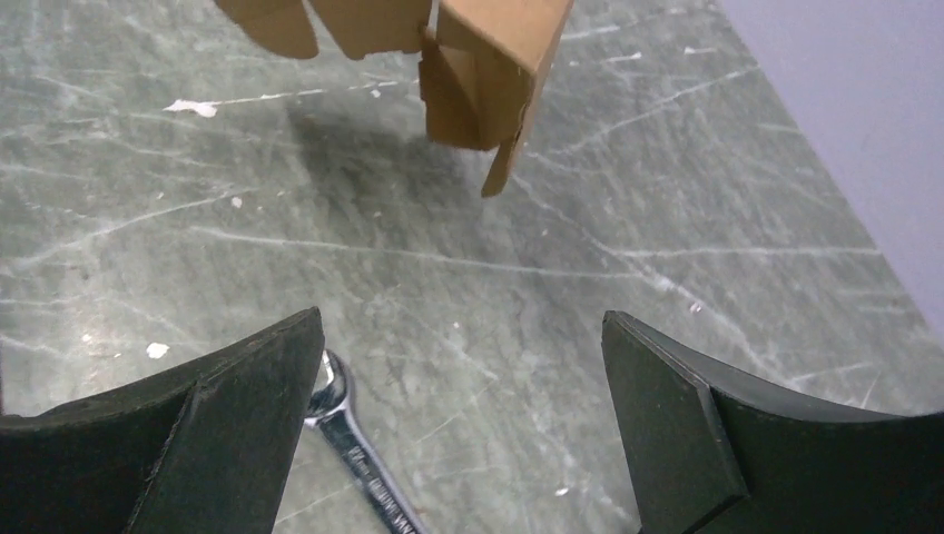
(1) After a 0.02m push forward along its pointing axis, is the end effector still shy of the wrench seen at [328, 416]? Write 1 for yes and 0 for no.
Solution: 1
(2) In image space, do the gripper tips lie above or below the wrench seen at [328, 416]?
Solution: above
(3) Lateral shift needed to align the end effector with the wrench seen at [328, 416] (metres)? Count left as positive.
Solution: 0.085
